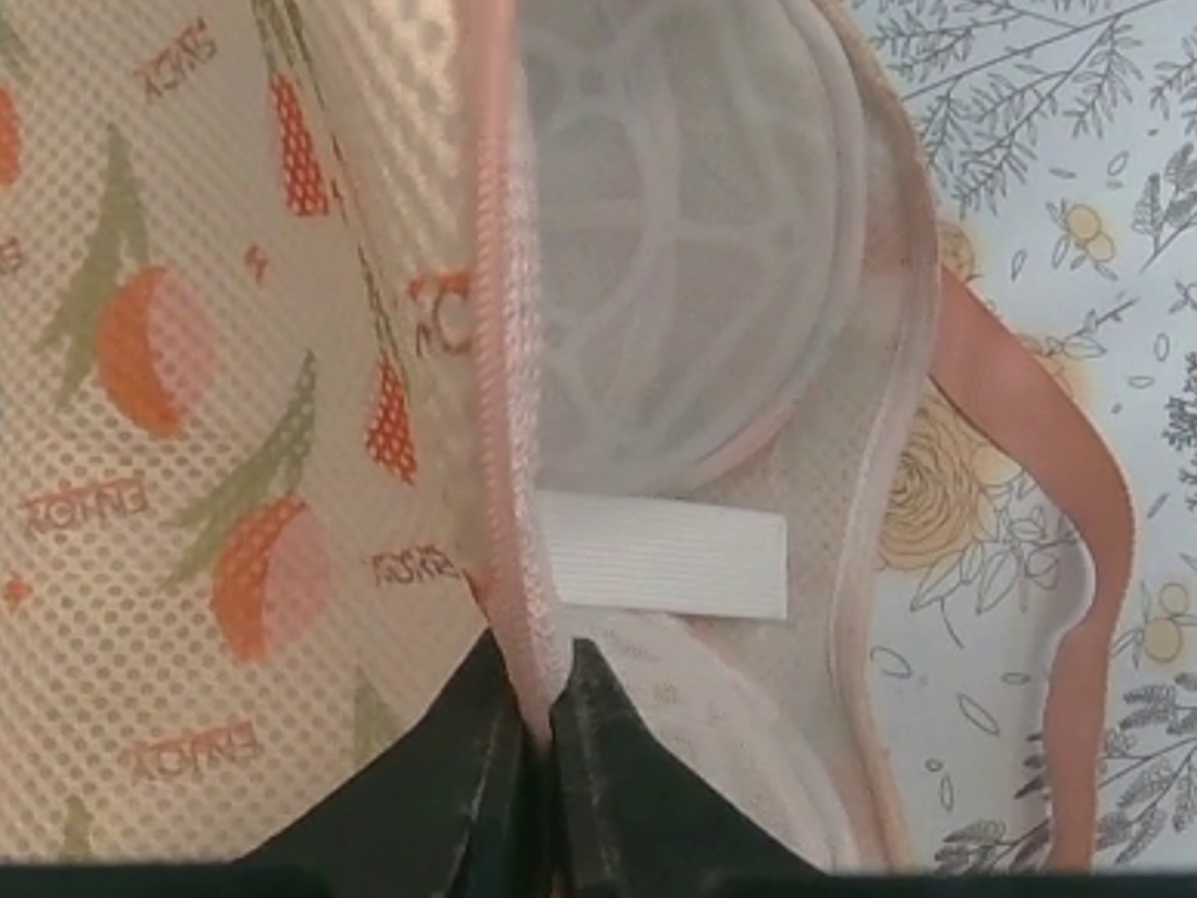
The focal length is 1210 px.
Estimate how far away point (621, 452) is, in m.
0.26
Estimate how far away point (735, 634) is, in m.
0.25
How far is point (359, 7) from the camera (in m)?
0.11
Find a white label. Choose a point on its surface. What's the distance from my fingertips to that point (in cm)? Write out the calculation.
Where the fingertips would meet: pixel (541, 664), depth ~ 14.9 cm
White label: pixel (655, 563), depth ~ 25.2 cm
Forward = object depth - fingertip depth = 25.2 - 14.9 = 10.3 cm
Right of the fingertips ~ 2.3 cm
Down from the fingertips ~ -0.9 cm
Total distance = sqrt(forward**2 + right**2 + down**2) = sqrt(10.3**2 + 2.3**2 + (-0.9)**2) = 10.6 cm
